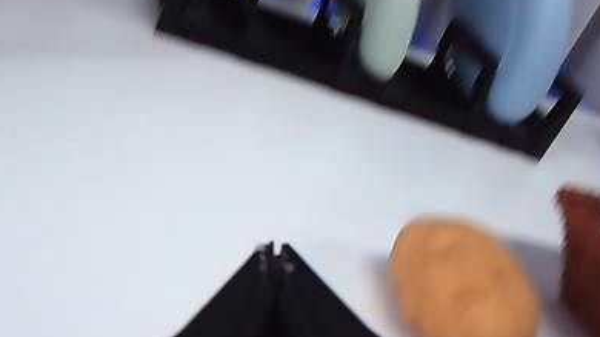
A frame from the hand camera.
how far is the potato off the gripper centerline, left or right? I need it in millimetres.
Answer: 90 mm to the right
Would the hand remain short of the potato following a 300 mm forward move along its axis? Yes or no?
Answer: no
